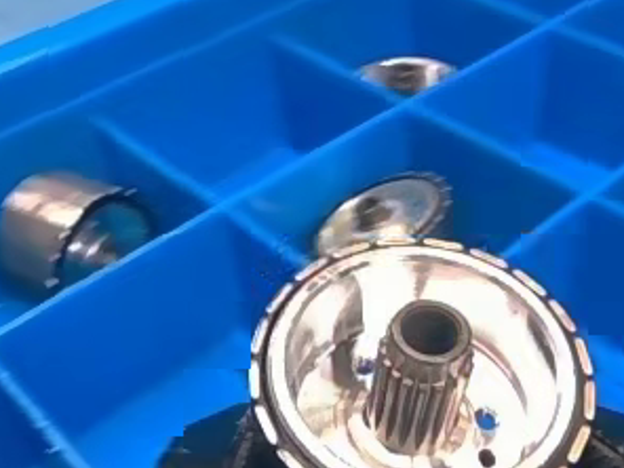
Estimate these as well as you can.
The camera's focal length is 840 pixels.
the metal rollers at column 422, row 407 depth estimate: 8 cm.
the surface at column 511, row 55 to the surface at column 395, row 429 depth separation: 13 cm.
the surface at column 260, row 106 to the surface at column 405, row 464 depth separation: 15 cm.
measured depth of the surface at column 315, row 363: 9 cm.
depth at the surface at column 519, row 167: 18 cm.
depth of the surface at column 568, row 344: 9 cm.
